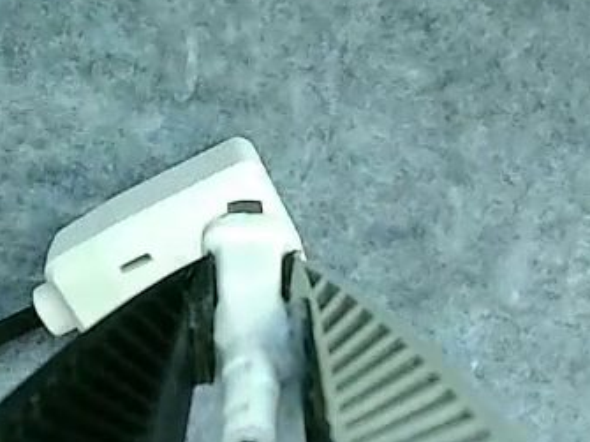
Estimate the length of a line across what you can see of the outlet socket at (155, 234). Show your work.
Real span ≈ 4.9 cm
Edge pixels: (45, 275), (275, 190)
Apparent span = √((275 − 45)² + (275 − 190)²) = 245 px
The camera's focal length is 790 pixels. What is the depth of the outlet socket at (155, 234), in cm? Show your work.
Distance = focal length × real span ÷ apparent span = 790 × 4.9 ÷ 245 = 15.8 cm
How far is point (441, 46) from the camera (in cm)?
18.0
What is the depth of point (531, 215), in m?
0.196
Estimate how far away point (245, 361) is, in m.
0.122
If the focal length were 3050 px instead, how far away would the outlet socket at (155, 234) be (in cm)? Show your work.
Distance = focal length × real span ÷ apparent span = 3050 × 4.9 ÷ 245 = 61.0 cm
